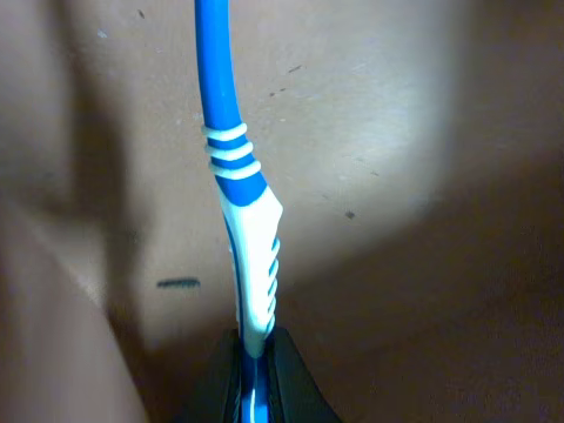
(1) What's the distance from my viewpoint to the point at 9,306? Roughly is fine.
Solution: 96mm
(2) Camera-to-point at 76,335 range? Roughly is fine.
Solution: 113mm
(3) From where the camera stands, is the point at 280,282 or the point at 178,37 closer?
Solution: The point at 178,37
(4) Does the camera see the point at 48,257 at a greater distance than the point at 215,20? Return a boolean.
Solution: True
(5) Looking at this photo, what's the depth of the point at 31,351? Roughly is fine.
Solution: 92mm
